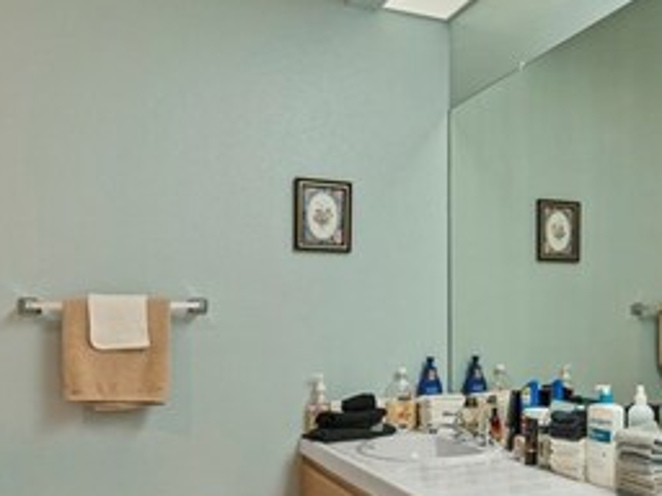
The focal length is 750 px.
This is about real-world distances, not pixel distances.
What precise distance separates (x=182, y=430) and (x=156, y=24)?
4.06 ft

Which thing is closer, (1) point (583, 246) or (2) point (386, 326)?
(1) point (583, 246)

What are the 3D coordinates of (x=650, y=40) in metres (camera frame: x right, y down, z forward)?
(0.84, -0.55, 1.91)

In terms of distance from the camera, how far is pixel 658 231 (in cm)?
183

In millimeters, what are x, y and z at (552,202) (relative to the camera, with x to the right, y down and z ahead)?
(686, -140, 2249)

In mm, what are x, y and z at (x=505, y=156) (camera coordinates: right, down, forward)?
(586, -302, 2459)

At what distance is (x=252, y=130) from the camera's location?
255 cm

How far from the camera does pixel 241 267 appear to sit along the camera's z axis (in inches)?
98.5

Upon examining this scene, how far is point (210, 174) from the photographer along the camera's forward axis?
8.21ft

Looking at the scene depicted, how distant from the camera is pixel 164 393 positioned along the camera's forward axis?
90.6 inches

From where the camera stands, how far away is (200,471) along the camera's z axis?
241 centimetres

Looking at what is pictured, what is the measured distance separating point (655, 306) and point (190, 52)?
1611 mm

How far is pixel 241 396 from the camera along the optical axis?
246 cm

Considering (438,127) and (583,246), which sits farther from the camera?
(438,127)

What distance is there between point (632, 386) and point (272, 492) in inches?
48.5

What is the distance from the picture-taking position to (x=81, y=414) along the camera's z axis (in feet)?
7.71

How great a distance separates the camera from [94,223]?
240cm

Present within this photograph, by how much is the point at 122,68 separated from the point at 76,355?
0.86m

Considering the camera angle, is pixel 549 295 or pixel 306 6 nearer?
pixel 549 295

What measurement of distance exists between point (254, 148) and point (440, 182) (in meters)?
0.65

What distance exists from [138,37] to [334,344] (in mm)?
1103
